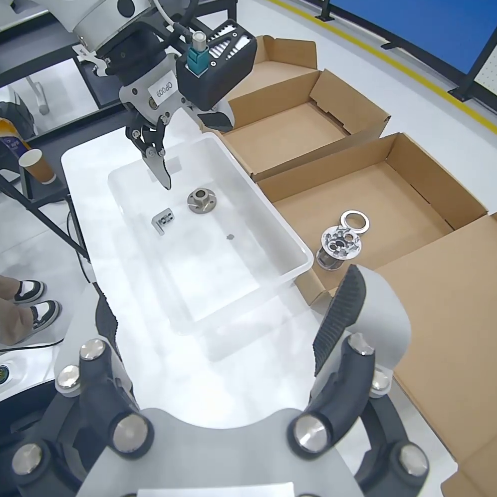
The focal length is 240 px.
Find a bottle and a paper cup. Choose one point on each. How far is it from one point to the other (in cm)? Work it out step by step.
Bottle: pixel (4, 134), depth ≈ 83.0 cm
Paper cup: pixel (38, 165), depth ≈ 90.4 cm
Difference across the image ≈ 12.7 cm
Depth difference = 90.4 - 83.0 = 7.4 cm
Straight-line distance = √(difference across the image² + depth difference²) = √(12.7² + 7.4²) = 14.7 cm
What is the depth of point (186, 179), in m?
0.49
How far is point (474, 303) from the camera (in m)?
0.27
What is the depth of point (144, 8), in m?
0.19
